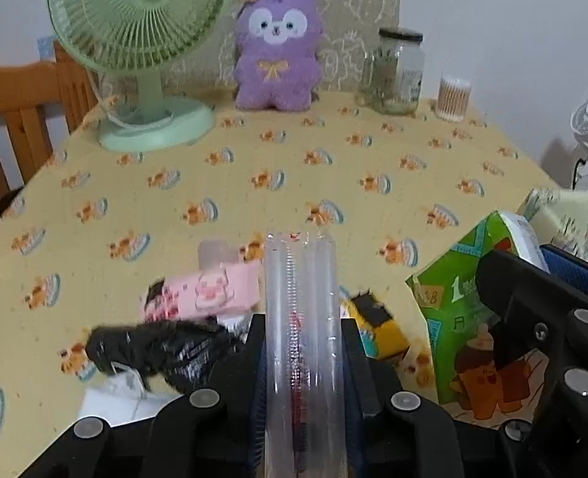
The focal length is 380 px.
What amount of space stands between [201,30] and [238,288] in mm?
326

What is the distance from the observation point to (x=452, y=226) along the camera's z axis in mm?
347

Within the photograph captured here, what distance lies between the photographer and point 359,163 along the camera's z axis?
1.448 feet

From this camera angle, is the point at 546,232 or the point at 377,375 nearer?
the point at 377,375

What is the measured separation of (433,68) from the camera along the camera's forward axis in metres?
0.643

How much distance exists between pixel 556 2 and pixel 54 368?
97.5cm

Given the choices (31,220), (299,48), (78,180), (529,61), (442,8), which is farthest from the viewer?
(529,61)

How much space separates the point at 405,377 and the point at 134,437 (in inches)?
7.46

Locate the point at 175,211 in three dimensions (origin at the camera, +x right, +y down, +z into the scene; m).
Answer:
(-0.114, -0.026, 0.354)

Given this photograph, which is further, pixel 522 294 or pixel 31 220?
pixel 31 220

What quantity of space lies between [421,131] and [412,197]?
20.0 cm

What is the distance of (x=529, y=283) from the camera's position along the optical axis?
0.089m

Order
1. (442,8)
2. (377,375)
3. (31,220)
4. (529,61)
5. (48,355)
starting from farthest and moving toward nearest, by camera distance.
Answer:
(529,61) > (442,8) > (31,220) > (48,355) > (377,375)

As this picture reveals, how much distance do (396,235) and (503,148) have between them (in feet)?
1.057

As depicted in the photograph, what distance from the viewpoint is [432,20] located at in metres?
0.583

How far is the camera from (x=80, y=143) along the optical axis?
475 millimetres

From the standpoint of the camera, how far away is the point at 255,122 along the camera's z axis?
0.529 metres

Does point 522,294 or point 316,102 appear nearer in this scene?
point 522,294

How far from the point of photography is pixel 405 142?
0.499 metres

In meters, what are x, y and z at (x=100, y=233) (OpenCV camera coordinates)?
(-0.180, -0.005, 0.323)

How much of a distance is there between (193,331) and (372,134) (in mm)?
403

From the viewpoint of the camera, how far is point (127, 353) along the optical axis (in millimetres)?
192

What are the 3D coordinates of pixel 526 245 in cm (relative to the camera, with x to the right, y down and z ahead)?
(7.3, 0.2, 10.4)
